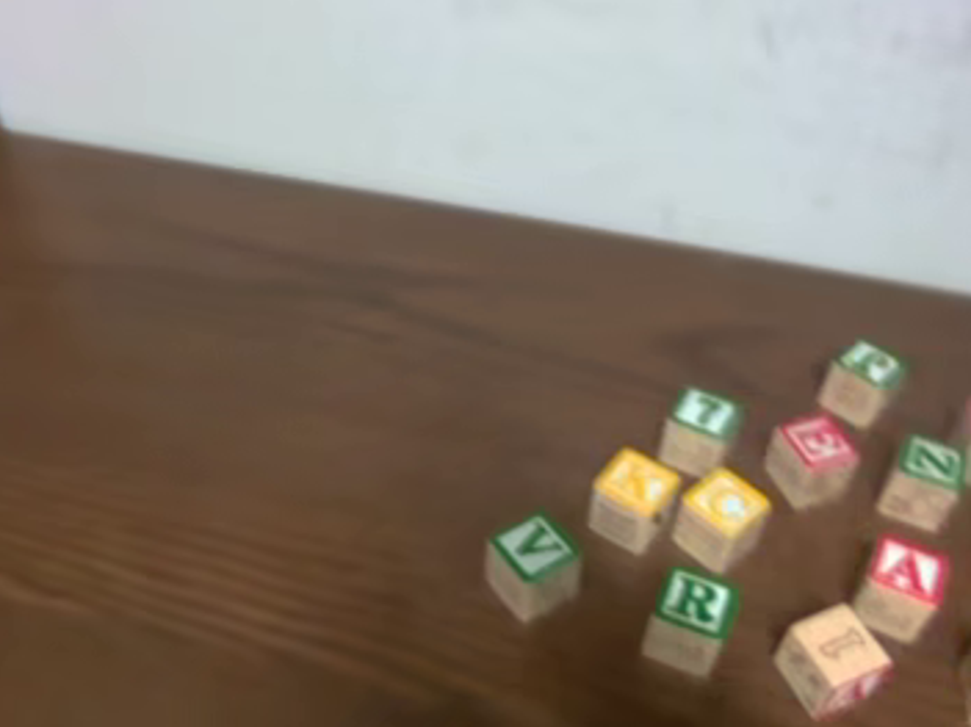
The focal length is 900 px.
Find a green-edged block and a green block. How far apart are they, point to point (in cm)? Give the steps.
Green-edged block: pixel (701, 601), depth ≈ 36.8 cm
Green block: pixel (867, 360), depth ≈ 46.8 cm
Gap in the image plane ≈ 15.7 cm
Depth gap = 46.8 − 36.8 = 10.0 cm
Straight-line distance = √(gap in the image plane² + depth gap²) = √(15.7² + 10.0²) = 18.6 cm
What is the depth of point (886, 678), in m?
0.381
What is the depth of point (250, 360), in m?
0.499
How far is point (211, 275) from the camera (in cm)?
55.0
